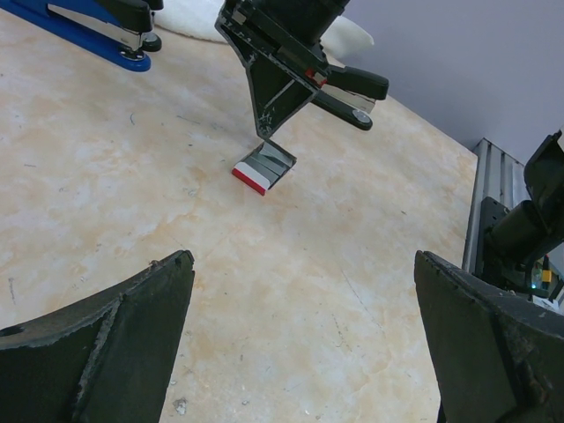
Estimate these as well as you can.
The blue stapler - right of the hand or not?
=> no
In the approach direction, what's the distance between the fingertips and the blue stapler?
=> around 0.311 metres
